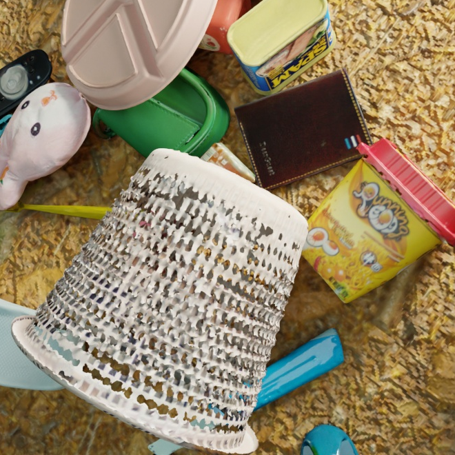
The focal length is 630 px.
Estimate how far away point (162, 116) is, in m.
0.638
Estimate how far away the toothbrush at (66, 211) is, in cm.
70.8
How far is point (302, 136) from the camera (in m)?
0.637
